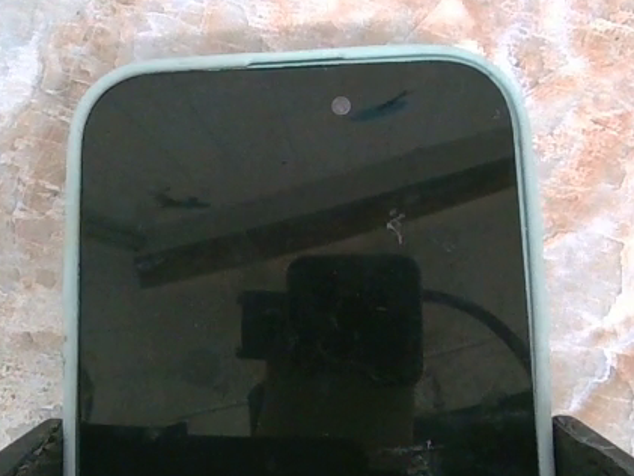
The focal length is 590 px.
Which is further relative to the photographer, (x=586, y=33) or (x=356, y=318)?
(x=586, y=33)

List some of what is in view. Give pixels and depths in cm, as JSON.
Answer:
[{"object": "pale green case", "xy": [303, 57], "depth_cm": 9.8}, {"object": "phone", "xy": [303, 276], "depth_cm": 9.1}]

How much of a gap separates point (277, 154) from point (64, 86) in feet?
0.14

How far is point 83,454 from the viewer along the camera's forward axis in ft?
0.29

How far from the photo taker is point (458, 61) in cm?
9.8

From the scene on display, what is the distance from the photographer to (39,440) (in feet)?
0.27

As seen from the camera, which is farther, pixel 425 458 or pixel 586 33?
pixel 586 33

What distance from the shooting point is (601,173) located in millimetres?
109

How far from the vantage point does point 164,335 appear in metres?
0.09

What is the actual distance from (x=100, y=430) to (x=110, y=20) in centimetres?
7.2

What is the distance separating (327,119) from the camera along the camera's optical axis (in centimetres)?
9.5

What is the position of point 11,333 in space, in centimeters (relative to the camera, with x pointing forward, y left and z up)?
(9.9, 5.3, -1.6)

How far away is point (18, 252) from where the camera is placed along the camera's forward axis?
0.10 metres

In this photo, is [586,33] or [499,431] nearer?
[499,431]

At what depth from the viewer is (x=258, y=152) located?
0.308 feet

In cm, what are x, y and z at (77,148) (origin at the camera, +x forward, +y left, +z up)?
(9.4, 3.9, 1.4)

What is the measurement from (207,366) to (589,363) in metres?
0.07

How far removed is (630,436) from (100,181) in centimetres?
10.0
